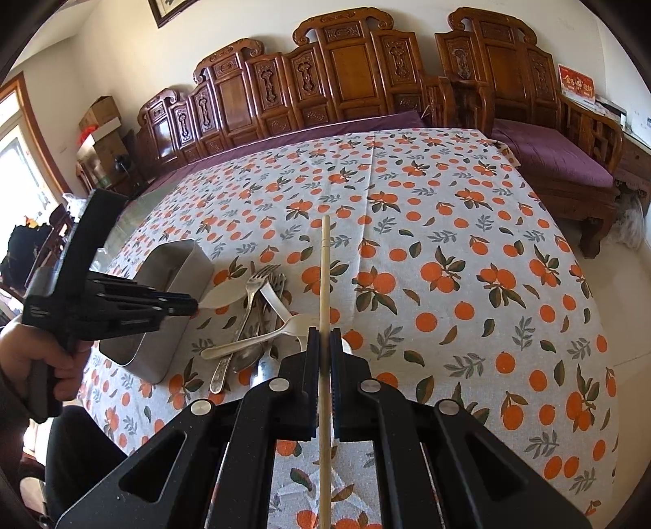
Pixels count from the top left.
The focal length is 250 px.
Prompt: What's farther from the viewpoint: point (299, 307) or the wooden chopstick at (324, 285)?
a) point (299, 307)
b) the wooden chopstick at (324, 285)
Response: a

Prompt: Less than 50 cm between the lens and the tablecloth at (468, 228)?
a) No
b) Yes
Response: b

Prompt: Which is farther out, point (120, 341) or point (219, 130)?
a) point (120, 341)
b) point (219, 130)
Response: b

Prompt: i need the depth for point (337, 318)
a) 10.5 cm
b) 24.9 cm
c) 16.2 cm
Response: b

Prompt: Which is nearer to us in this shot, point (150, 268) or point (167, 296)?
a) point (167, 296)
b) point (150, 268)
Response: a

Prompt: From where this photo was taken, how far away is point (128, 355)?
a) 57.4 cm
b) 28.3 cm
Response: b

